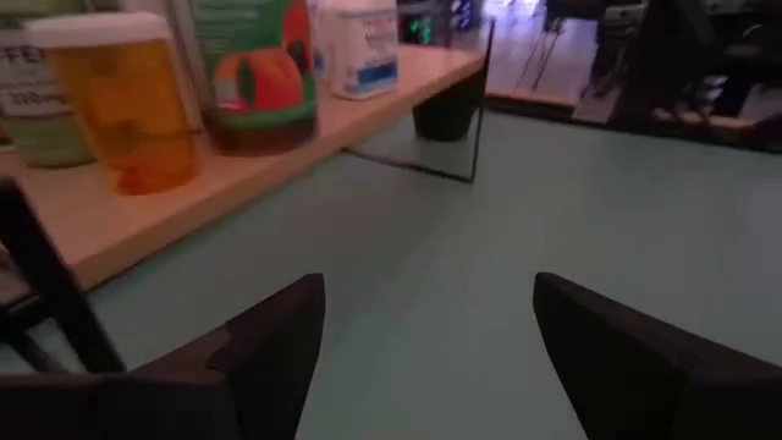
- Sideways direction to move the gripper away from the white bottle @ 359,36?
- right
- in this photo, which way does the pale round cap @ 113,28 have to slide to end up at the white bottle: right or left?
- right
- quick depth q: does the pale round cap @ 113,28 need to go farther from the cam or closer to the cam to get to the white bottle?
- farther
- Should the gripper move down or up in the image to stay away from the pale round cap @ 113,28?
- down
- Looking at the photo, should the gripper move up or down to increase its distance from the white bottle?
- down
